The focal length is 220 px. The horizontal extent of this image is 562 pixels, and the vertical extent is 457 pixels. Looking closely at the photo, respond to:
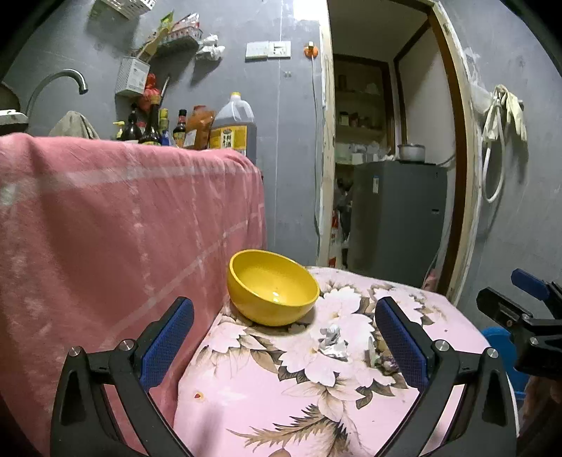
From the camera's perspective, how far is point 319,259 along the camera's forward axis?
31.22 inches

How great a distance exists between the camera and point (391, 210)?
3.505 ft

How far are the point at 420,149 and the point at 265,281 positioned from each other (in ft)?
4.397

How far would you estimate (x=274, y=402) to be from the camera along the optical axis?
16.6 cm

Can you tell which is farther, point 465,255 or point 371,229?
point 371,229

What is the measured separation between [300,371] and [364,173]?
1.326 m

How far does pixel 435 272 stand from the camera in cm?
108.8

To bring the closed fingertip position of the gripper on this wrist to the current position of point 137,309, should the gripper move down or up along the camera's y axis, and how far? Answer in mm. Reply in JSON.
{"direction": "down", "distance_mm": 22}

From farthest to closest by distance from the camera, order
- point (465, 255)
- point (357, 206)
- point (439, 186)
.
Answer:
1. point (357, 206)
2. point (439, 186)
3. point (465, 255)

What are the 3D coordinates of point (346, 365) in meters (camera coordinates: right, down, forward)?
(0.081, 0.162, 0.228)

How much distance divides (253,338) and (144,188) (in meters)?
0.215

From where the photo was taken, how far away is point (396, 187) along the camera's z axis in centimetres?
103.7

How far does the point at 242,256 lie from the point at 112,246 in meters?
0.235

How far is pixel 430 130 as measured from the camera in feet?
3.803

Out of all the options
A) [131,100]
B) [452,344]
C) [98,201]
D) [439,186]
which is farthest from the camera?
[439,186]

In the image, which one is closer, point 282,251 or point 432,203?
point 282,251

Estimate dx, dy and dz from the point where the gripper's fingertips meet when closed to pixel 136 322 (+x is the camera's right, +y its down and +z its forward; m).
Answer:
(-0.115, 0.033, 0.002)

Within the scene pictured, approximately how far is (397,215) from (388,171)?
251 millimetres

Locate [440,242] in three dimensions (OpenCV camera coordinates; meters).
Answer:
(1.001, 0.034, 1.092)

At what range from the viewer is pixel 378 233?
1114mm

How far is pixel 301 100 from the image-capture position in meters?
0.649

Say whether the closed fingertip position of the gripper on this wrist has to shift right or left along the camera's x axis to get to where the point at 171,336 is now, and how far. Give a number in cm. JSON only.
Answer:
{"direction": "left", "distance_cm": 4.9}

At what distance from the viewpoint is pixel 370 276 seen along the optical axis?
3.955 ft

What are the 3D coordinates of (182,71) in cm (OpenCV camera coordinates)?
(-41.1, -68.3, 62.4)

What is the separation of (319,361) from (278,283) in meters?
0.165

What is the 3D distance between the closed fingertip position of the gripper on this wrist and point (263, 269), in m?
0.244

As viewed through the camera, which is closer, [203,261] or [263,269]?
[203,261]
